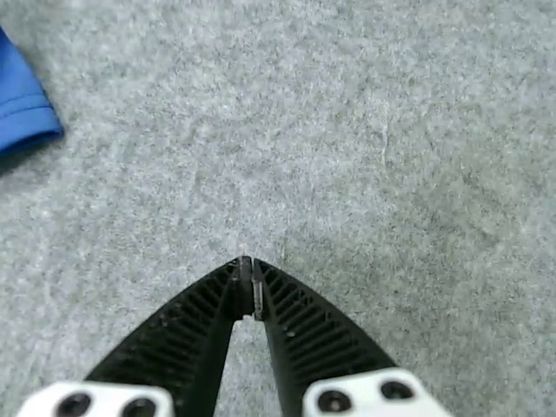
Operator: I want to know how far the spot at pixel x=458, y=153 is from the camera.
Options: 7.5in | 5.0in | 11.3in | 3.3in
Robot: 7.5in
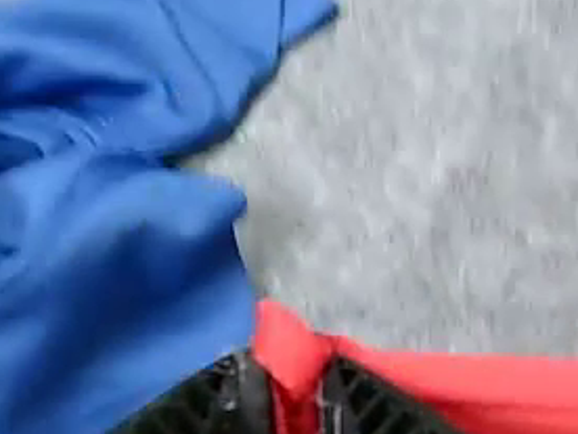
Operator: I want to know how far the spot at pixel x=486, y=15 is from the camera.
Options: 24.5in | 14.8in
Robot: 14.8in
